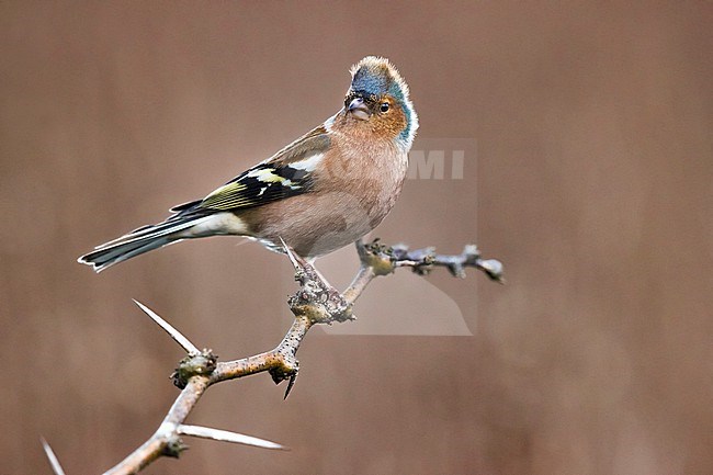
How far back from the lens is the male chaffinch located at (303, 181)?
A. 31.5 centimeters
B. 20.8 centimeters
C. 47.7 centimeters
C.

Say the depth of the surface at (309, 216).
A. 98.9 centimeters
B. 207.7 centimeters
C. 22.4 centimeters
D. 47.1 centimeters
D.

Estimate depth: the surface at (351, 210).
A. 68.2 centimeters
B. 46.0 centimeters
B.

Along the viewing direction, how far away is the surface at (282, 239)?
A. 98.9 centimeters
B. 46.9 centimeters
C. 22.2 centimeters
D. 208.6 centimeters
B.

